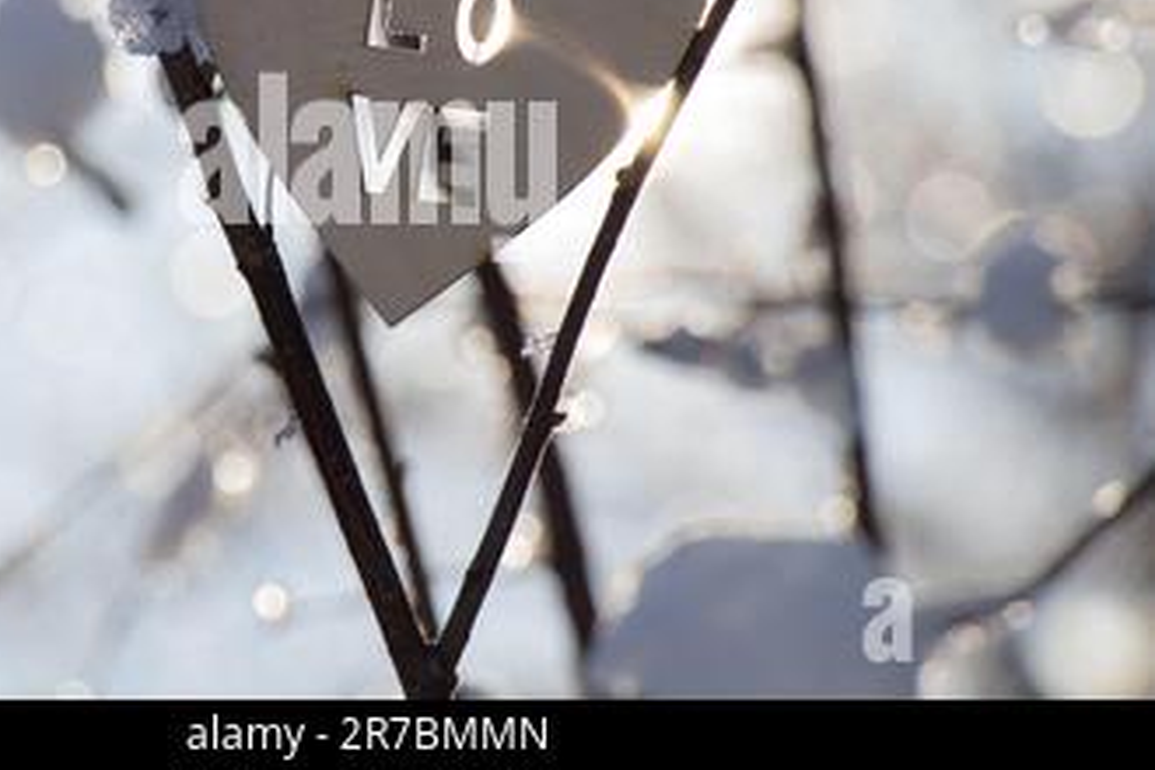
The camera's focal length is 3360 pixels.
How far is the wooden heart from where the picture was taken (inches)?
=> approximately 19.4 inches
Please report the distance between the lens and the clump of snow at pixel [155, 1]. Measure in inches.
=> approximately 18.3 inches
